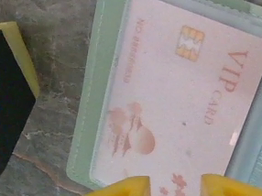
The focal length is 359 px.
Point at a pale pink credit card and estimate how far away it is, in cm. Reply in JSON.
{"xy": [179, 95], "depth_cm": 13.4}
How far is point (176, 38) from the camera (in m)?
0.13
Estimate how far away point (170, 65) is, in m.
0.13
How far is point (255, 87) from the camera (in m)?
0.12
